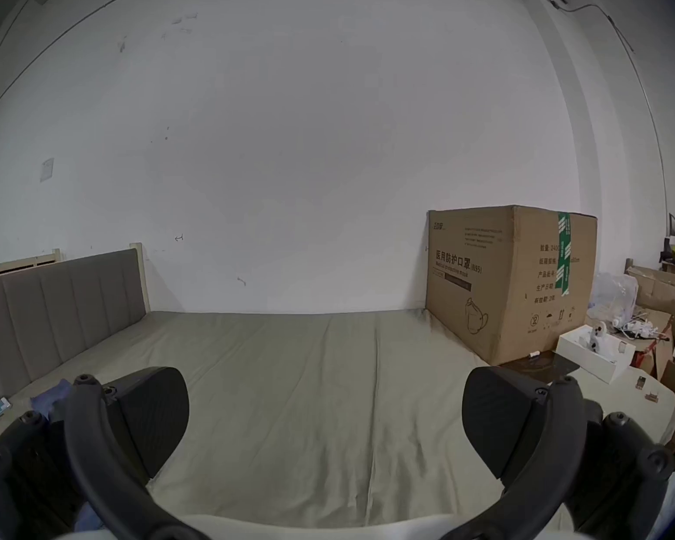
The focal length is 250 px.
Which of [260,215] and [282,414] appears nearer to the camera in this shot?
[282,414]

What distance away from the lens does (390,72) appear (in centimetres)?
98.8

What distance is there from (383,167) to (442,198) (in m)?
0.338

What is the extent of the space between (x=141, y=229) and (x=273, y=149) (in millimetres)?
829

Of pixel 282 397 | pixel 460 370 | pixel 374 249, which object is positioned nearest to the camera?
pixel 282 397

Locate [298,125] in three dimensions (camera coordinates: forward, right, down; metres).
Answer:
(1.021, -0.178, -0.680)

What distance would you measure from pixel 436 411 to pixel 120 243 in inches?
63.55

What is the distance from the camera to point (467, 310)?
2.747ft

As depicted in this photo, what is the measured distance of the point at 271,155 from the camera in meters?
1.039

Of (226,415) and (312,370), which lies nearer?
(226,415)

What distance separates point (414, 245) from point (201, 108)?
1293 millimetres

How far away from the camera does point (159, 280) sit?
1093mm

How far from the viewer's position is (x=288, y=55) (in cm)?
93.2

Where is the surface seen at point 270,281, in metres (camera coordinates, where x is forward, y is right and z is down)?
(1.148, -0.316, 0.058)

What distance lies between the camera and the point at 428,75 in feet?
3.272

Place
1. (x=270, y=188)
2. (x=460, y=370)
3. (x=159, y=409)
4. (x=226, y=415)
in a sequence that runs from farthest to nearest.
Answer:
(x=270, y=188) > (x=460, y=370) > (x=226, y=415) > (x=159, y=409)

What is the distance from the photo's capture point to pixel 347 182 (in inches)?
43.13

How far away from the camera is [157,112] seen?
3.007ft

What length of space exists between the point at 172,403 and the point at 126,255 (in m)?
1.291

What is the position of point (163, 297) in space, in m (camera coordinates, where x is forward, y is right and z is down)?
(1.111, -0.928, 0.164)

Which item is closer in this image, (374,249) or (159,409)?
(159,409)

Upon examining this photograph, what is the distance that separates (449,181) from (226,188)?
3.601 ft

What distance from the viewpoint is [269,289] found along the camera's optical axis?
115.3 centimetres
